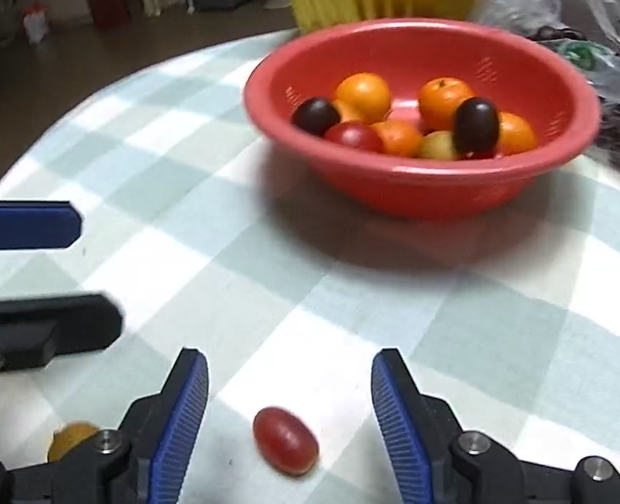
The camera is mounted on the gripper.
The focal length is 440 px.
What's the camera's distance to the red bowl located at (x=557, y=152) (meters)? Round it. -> About 0.16 m from the camera.
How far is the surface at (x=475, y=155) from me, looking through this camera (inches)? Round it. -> Estimated at 8 in.
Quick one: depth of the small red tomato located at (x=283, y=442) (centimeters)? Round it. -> That's 14 cm.
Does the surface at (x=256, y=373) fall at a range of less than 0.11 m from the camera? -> no
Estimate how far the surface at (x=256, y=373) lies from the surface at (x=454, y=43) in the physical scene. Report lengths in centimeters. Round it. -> The distance is about 26 cm.
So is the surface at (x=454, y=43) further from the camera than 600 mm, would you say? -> no
